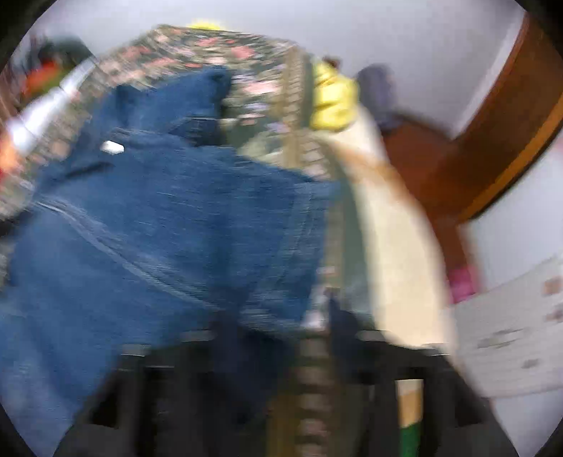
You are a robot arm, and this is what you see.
- Give the depth of the spot at (206, 157) relative to the camera. Answer in centimetres. Number only.
= 14
- At what distance from the camera does the spot at (404, 101) appear in centimetres? Number only.
= 130
- How far into the scene is the spot at (397, 357), counting from the camera in centimetres? Number only.
= 6
- Which one is more distant from the lens: the spot at (331, 170) or the spot at (330, 223)?
= spot at (331, 170)
- Range to the spot at (435, 124) in centimetres? Number only.
= 143
- From where this photo was taken, how far away is the spot at (320, 155) in centimetres? Number only.
= 19
- What distance is there between the spot at (206, 157) and the spot at (404, 101) in centimetres? Number only.
= 180
